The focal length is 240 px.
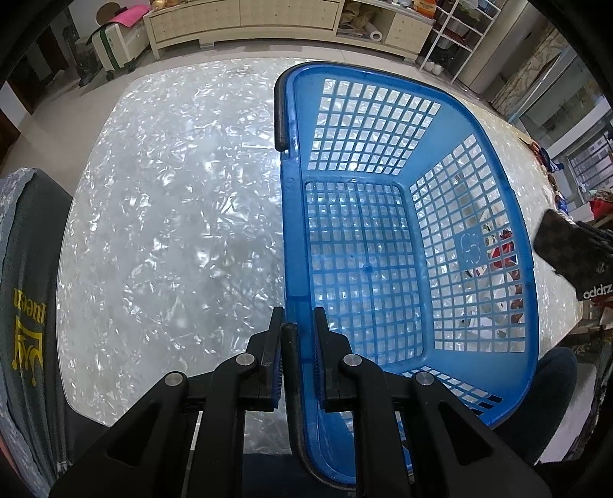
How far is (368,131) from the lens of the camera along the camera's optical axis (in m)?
0.197

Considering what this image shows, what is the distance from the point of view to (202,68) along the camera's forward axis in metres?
0.305

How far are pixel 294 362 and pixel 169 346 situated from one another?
0.183 m

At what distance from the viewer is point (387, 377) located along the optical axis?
0.226 ft

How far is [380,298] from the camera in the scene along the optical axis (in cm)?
23.1

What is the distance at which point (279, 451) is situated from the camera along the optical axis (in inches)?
7.19

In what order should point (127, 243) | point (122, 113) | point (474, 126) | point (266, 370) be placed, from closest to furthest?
point (266, 370) → point (474, 126) → point (127, 243) → point (122, 113)

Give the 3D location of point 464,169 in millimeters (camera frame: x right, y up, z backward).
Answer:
(155, 80, -174)

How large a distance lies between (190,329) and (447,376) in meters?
0.263

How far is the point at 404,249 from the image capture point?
248 millimetres

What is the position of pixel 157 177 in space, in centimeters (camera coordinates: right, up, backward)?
(-18.0, 9.6, -24.3)

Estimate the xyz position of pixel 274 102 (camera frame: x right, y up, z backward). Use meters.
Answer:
(-0.016, 0.089, -0.117)

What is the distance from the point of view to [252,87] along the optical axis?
0.974 ft

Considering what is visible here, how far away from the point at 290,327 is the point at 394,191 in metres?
0.234

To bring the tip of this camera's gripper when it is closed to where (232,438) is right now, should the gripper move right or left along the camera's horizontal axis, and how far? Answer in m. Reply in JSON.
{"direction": "left", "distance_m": 0.017}

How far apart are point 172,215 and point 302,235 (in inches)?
7.84

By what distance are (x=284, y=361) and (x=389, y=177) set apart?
0.812 ft

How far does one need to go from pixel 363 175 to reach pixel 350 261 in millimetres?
103

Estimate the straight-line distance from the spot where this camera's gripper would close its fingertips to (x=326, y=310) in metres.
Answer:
0.097

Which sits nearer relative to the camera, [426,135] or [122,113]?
[426,135]

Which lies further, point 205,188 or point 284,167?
point 205,188

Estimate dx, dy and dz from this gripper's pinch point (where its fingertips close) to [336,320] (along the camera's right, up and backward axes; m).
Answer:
(0.035, -0.030, -0.091)

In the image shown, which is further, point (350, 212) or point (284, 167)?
point (350, 212)

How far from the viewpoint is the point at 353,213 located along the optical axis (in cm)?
25.0

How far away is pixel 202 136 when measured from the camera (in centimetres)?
26.4

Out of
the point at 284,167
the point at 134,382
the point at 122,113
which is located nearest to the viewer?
the point at 284,167

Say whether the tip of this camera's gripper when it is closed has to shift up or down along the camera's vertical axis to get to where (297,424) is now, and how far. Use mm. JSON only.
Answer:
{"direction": "down", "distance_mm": 33}
